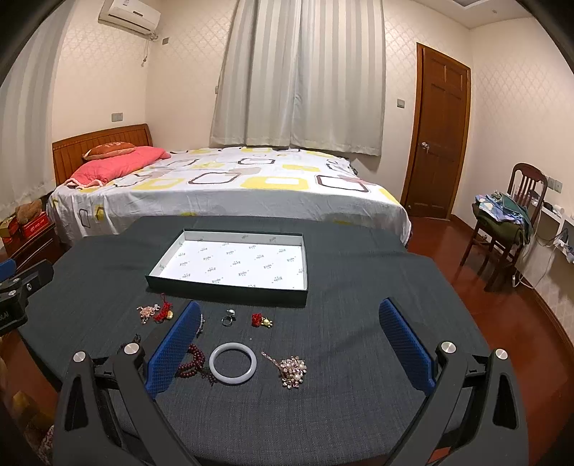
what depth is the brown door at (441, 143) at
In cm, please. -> Approx. 183 centimetres.
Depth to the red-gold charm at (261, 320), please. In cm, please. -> Approx. 35 centimetres.
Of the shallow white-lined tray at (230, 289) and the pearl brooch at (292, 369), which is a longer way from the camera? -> The shallow white-lined tray.
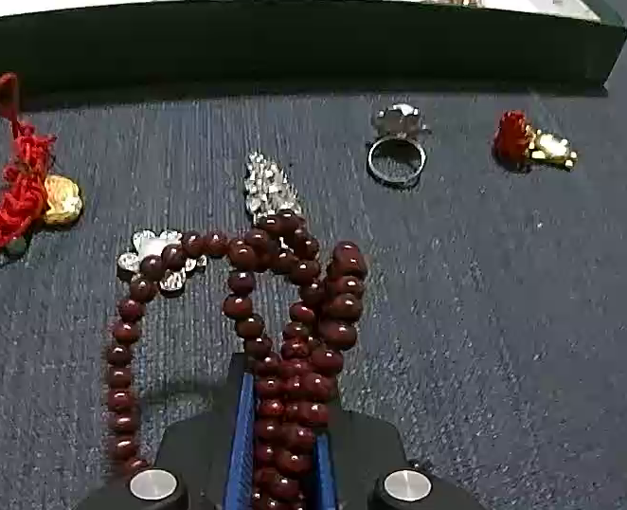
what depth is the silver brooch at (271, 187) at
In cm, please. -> Approx. 17 centimetres.
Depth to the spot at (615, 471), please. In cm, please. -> Approx. 13 centimetres.
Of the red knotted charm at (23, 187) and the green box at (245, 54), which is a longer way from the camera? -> The green box.
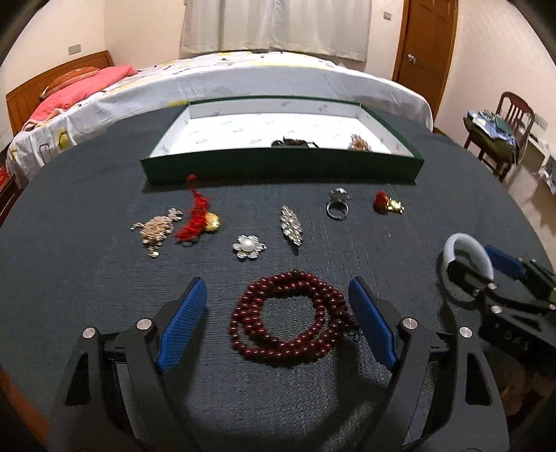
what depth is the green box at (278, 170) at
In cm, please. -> Approx. 21 centimetres.
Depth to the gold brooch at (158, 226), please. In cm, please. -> Approx. 16 centimetres.
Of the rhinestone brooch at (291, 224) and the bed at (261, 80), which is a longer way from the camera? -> The bed.
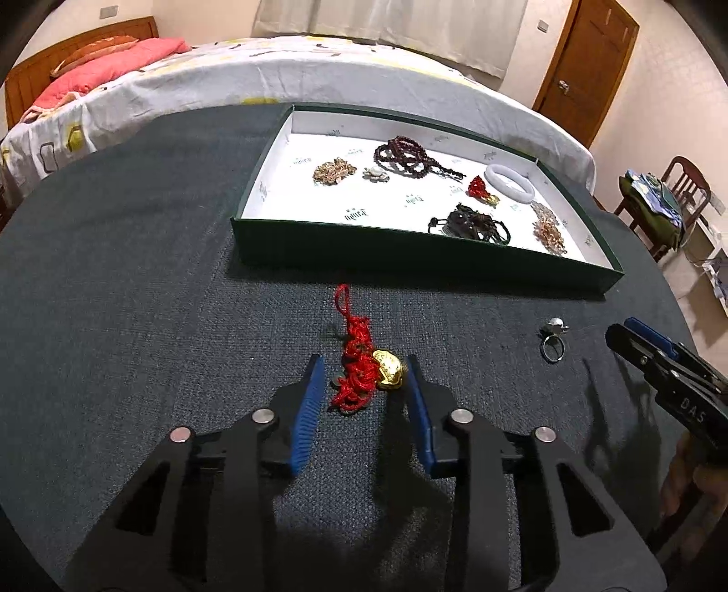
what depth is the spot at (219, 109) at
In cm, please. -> Approx. 37 centimetres.
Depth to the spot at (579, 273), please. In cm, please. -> Approx. 18 centimetres.
